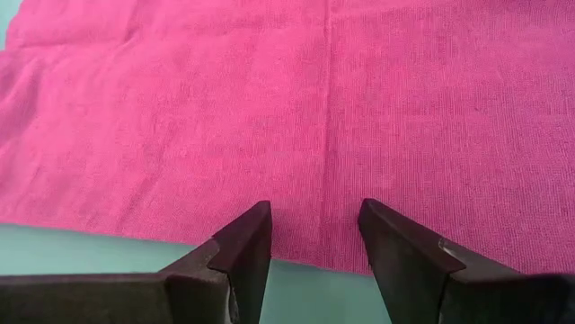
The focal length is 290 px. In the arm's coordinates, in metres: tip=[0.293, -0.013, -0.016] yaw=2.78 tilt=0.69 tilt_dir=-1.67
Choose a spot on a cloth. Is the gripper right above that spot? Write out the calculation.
Cloth: at (192, 108)
Going straight down, the gripper lands at: (319, 217)
Error right in the image: about -0.063 m
Error up in the image: about 0.056 m
Image right, in the arm's axes = (cos(yaw), sin(yaw)) = (cos(2.78), sin(2.78)) = (-0.935, 0.354)
Image up, in the arm's axes = (-sin(yaw), cos(yaw)) = (-0.354, -0.935)
Move = error right * image right + error up * image up = -0.063 * (-0.935, 0.354) + 0.056 * (-0.354, -0.935) = (0.039, -0.075) m
Target = tip + move = (0.293, -0.013) + (0.039, -0.075) = (0.332, -0.088) m
Distance to move = sqrt(0.039^2 + (-0.075)^2) = 0.085 m
Lined up (within 0.02 m)? 0.085 >= 0.02, so no
